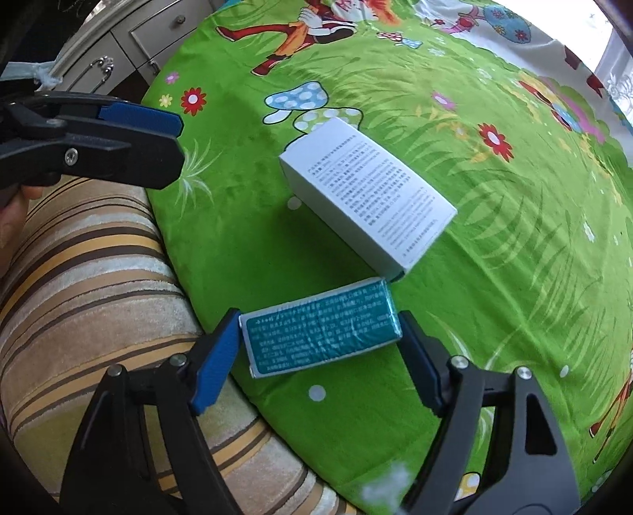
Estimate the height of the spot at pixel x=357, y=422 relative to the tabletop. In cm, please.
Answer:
Around 0.0 centimeters
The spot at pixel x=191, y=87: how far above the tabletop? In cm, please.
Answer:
Around 1.7 centimeters
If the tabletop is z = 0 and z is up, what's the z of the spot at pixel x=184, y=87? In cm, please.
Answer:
Around 2.1 centimeters
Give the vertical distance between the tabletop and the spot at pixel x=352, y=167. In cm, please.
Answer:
Around 3.7 centimeters
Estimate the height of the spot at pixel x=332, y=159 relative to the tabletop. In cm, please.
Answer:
Around 3.7 centimeters
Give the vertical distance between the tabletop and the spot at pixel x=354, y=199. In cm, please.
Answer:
Around 3.7 centimeters
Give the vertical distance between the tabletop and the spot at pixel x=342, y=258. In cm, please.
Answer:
Around 0.0 centimeters
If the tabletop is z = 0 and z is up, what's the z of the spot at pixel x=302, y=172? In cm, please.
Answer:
Around 3.8 centimeters
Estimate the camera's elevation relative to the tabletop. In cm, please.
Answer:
Around 13.2 centimeters
